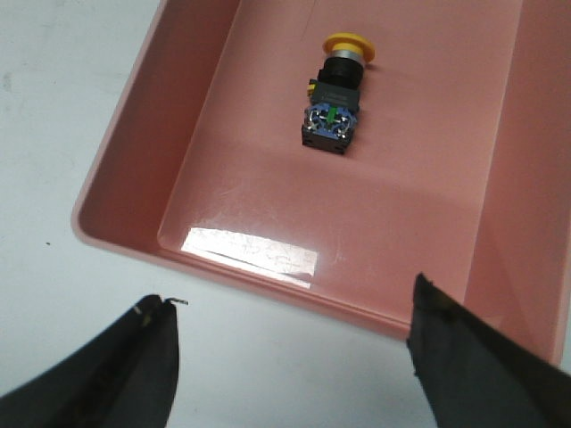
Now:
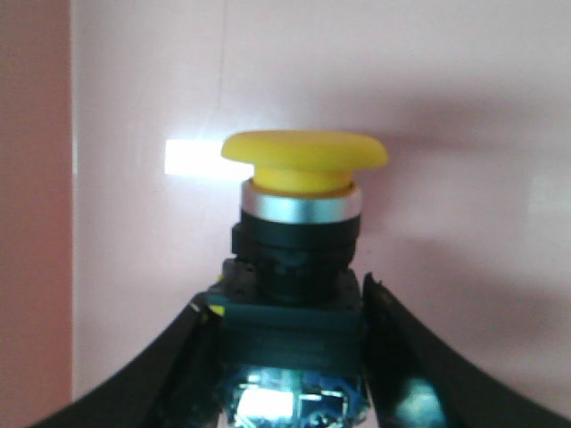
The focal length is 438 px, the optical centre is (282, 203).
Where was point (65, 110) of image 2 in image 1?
[229, 26]
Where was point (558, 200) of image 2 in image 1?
[454, 114]
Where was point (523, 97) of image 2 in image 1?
[440, 66]
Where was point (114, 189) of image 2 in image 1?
[239, 68]
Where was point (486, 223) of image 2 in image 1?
[419, 119]
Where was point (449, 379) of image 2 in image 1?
on the gripper
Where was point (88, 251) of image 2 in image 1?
[217, 95]
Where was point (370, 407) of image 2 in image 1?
on the gripper
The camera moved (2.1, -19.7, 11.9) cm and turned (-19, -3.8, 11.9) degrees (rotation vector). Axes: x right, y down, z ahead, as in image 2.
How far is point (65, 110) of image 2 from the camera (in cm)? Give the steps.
In image 1: (229, 26)
Lens distortion: small
With the camera's turn undone = (229, 26) rotated by (19, 3.8, -11.9) degrees = (190, -157)
Parallax in y = -157 - 110 = -267 px
Pixels from centre = -157 - 203 = -360 px
Depth = (focal length × move down - pixels from centre × move ahead) / parallax = (438 × (-19.7) - (-360) × 11.9) / (-267) = (-8628.6 - (-4284)) / (-267) = -4344.6 / (-267) = 16.3 cm
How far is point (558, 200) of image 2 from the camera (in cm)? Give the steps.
In image 1: (454, 114)
Lens distortion: small
With the camera's turn undone = (454, 114) rotated by (19, 3.8, -11.9) degrees = (475, -106)
Parallax in y = -106 - 200 = -306 px
Pixels from centre = -106 - 203 = -309 px
Depth = (focal length × move down - pixels from centre × move ahead) / parallax = (438 × (-19.7) - (-309) × 11.9) / (-306) = (-8628.6 - (-3677.1)) / (-306) = -4951.5 / (-306) = 16.2 cm
